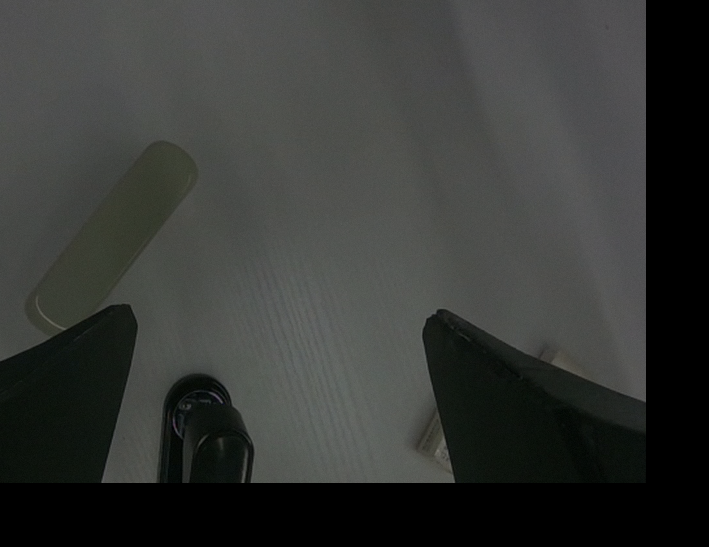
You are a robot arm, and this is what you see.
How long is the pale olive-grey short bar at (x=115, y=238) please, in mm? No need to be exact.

104 mm, roughly.

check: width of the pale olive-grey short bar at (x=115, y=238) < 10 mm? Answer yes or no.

No.

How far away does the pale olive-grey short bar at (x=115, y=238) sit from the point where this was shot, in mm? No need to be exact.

Around 229 mm.

